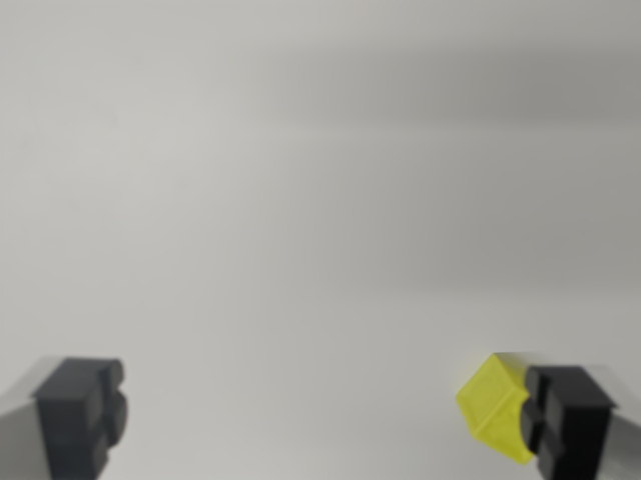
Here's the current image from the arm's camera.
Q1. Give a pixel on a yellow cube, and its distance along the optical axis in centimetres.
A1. column 493, row 408, 40 cm

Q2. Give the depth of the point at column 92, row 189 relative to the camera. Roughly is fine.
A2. 40 cm

